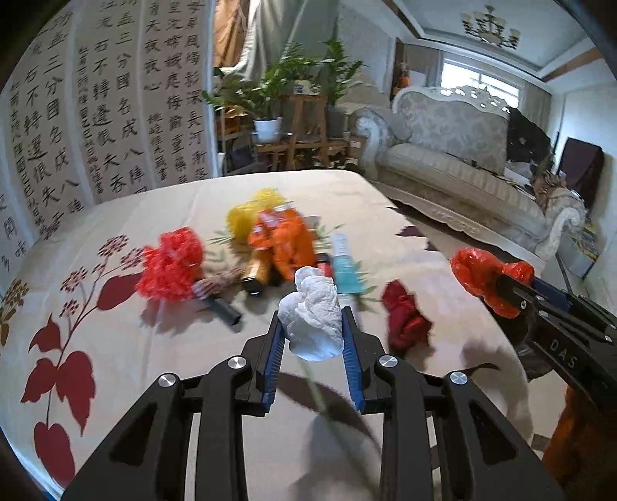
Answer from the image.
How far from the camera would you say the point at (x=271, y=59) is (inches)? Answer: 41
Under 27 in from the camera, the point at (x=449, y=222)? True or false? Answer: false
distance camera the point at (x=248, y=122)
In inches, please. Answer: 50
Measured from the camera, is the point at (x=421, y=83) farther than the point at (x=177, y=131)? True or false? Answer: true
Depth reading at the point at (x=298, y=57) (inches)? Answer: 36
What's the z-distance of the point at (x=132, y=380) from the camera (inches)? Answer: 5
